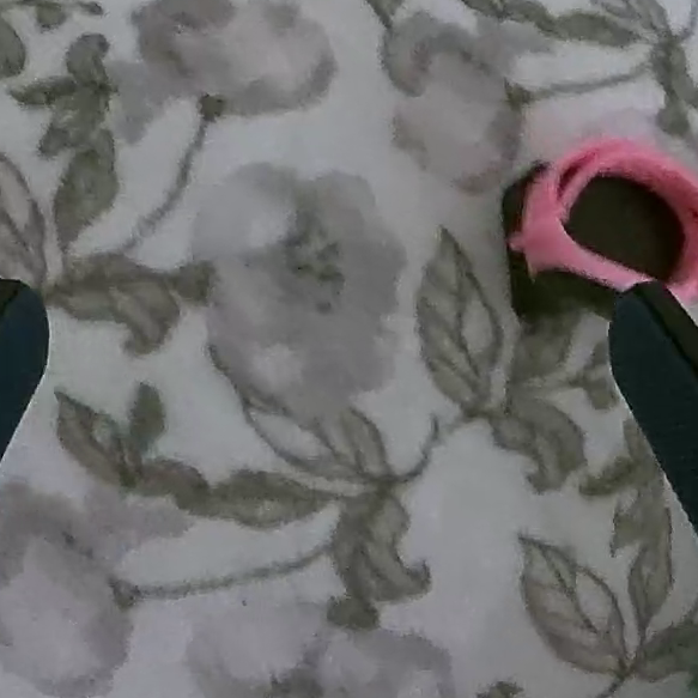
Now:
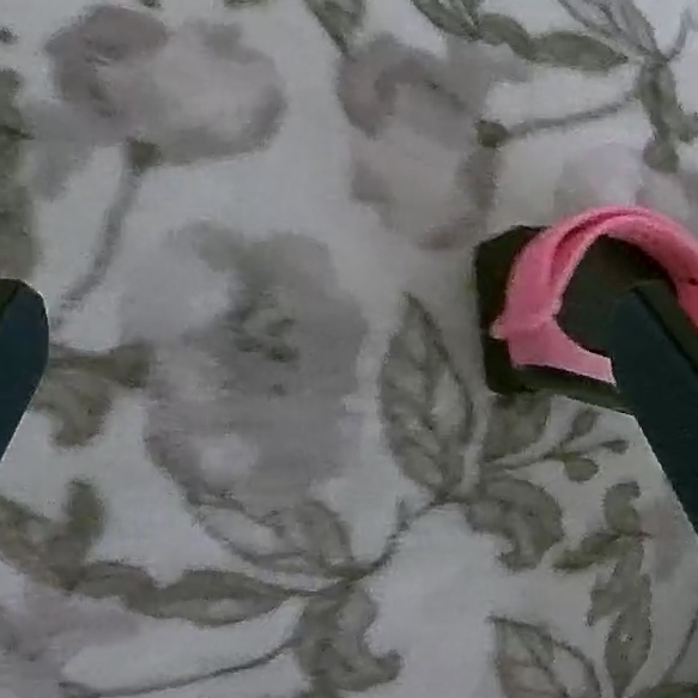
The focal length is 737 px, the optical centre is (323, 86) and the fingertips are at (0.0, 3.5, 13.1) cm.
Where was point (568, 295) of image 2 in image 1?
[579, 215]
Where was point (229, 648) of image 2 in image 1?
[270, 550]
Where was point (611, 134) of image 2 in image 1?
[626, 100]
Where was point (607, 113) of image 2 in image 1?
[622, 82]
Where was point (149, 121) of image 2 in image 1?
[218, 80]
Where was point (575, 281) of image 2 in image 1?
[584, 199]
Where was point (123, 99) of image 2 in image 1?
[196, 61]
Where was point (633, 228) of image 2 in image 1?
[638, 163]
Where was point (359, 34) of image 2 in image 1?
[401, 11]
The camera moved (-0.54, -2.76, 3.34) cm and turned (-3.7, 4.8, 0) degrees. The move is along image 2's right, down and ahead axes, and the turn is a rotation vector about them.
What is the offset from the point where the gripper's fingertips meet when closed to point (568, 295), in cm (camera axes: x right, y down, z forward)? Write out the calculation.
Same point in image 1: (579, 215)
Lens distortion: noticeable, but triangulation still works here
Without the rotation = (579, 215) rotated by (3.7, -4.8, 0) degrees = (510, 164)
Shift in y = 164 - 295 = -131 px
Pixels from centre = 164 - 86 = 78 px
Depth = (focal length * move down - pixels from centre * move ahead) / shift = (737 * (-2.76) - 78 * 3.34) / (-131) = (-2034.12 - 260.52) / (-131) = -2294.64 / (-131) = 17.5 cm
Right of the camera: about 6.2 cm
Down from the camera: about 5.3 cm
Offset = (right, down, depth) - fingertips = (6.2, 5.3, 17.5) - (0.0, 3.5, 13.1) = (6.2, 1.8, 4.4) cm
Between the fingers? no
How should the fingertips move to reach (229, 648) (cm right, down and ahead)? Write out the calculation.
Same point in image 1: (270, 550)
Lens distortion: too large to triangulate
Depth by eye: about 14.8 cm
Right of the camera: about -2.4 cm
Down from the camera: about 14.5 cm
Offset = (right, down, depth) - fingertips = (-2.4, 14.5, 14.8) - (0.0, 3.5, 13.1) = (-2.4, 11.0, 1.7) cm
Between the fingers? no
